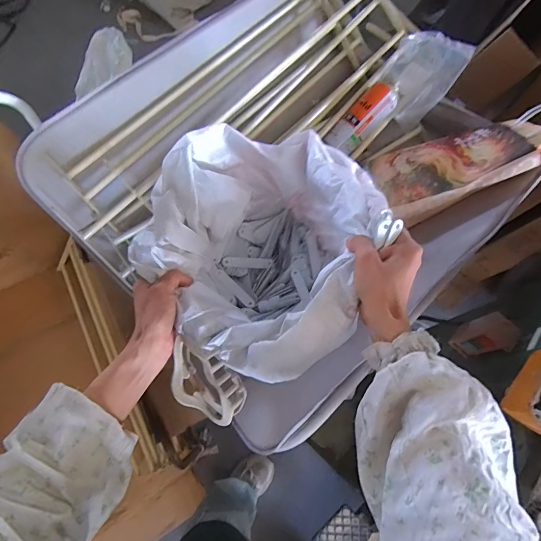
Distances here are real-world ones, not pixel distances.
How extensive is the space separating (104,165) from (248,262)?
31.9 cm

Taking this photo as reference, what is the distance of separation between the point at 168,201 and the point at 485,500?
0.419m

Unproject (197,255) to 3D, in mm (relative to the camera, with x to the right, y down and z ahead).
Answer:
(-93, -20, 480)

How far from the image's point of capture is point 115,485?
1.295ft

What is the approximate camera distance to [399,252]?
37.4cm

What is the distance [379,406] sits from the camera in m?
0.335

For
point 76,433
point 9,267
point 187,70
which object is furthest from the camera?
point 9,267

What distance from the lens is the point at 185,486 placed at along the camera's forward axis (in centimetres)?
110.0

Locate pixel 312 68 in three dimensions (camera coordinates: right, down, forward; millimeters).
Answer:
(89, -427, 798)

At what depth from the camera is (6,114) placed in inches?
27.81

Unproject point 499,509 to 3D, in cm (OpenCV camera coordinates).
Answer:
(17.2, 18.0, 28.4)

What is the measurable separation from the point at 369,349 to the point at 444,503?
0.436 feet

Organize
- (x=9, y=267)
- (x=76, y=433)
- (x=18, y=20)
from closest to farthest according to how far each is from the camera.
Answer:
(x=76, y=433)
(x=9, y=267)
(x=18, y=20)

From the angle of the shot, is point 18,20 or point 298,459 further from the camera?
point 18,20

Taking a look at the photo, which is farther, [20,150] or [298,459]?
[298,459]

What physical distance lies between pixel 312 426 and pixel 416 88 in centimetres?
71.8

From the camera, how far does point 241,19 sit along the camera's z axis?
0.764m

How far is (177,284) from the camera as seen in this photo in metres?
0.437

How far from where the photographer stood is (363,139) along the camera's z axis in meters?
0.769

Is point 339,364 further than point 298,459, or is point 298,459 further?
point 298,459

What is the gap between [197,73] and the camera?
750 millimetres

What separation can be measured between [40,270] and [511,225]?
1554 mm

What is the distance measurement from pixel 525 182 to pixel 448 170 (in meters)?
0.123
